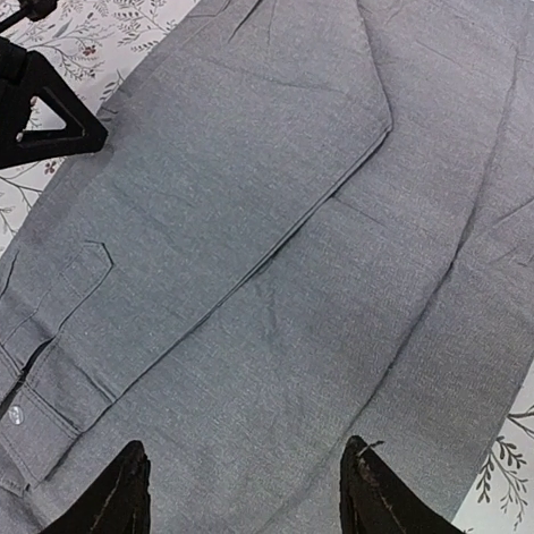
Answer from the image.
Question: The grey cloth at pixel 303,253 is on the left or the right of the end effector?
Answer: right

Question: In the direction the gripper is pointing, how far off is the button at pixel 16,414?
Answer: 8.6 cm

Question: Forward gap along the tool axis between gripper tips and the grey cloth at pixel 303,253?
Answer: 13.5 cm

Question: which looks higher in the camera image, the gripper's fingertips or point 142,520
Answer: the gripper's fingertips

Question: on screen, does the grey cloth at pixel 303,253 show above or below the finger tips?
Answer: above

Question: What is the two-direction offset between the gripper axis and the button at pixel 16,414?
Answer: left: 14.7 cm, down: 9.4 cm

